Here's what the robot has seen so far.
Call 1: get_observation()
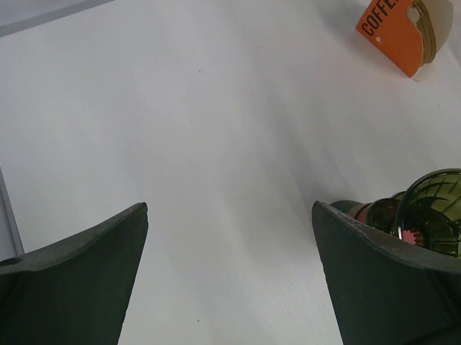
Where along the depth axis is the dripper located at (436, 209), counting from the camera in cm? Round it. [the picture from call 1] 24
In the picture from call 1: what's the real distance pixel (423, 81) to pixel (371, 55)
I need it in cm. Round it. 10
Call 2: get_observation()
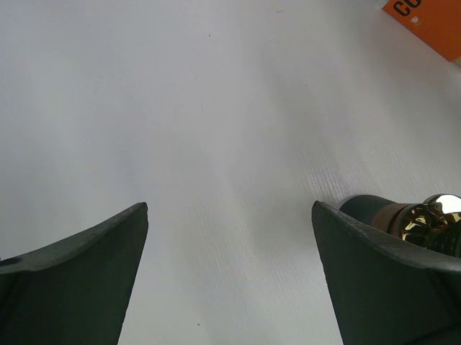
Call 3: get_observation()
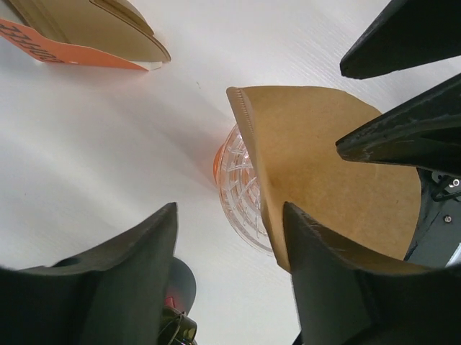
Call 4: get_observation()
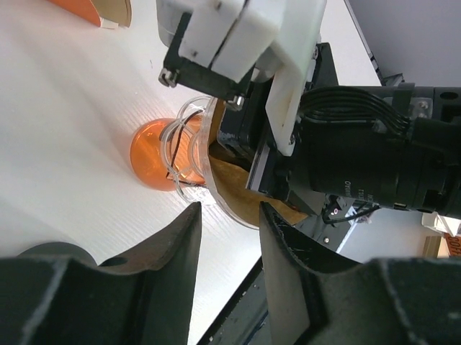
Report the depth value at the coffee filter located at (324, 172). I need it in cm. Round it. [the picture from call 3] 17
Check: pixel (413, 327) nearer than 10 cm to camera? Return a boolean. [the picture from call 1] True
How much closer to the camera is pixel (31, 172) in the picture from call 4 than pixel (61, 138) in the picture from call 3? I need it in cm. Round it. 7
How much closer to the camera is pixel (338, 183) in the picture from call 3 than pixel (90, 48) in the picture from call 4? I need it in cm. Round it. 14
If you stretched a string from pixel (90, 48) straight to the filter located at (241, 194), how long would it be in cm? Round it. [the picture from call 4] 26
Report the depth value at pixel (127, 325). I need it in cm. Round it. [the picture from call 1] 39
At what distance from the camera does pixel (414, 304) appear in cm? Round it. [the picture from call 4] 3
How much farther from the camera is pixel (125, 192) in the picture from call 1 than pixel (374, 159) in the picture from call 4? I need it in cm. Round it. 30
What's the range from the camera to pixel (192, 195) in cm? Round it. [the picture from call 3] 37
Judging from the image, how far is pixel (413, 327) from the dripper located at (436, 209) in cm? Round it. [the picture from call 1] 21
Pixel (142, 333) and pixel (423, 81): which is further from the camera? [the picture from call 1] pixel (423, 81)
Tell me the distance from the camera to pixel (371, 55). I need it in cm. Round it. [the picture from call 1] 47
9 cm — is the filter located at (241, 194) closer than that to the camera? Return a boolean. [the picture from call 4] False
